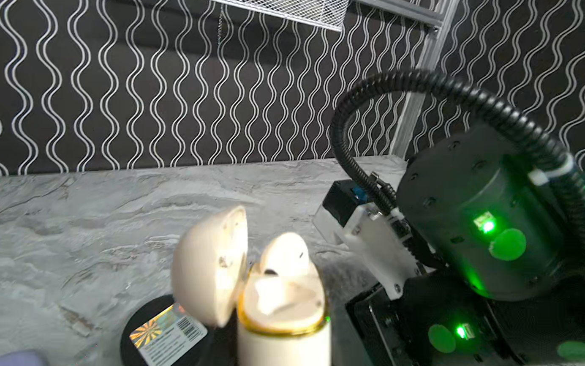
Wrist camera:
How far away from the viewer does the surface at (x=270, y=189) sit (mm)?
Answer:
~593mm
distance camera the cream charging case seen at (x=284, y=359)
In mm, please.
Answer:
~63mm
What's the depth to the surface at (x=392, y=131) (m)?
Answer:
~0.964m
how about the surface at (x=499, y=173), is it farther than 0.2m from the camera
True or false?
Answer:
false
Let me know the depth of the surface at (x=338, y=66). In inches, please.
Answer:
~29.0in
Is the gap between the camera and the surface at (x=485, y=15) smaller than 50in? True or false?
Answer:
true
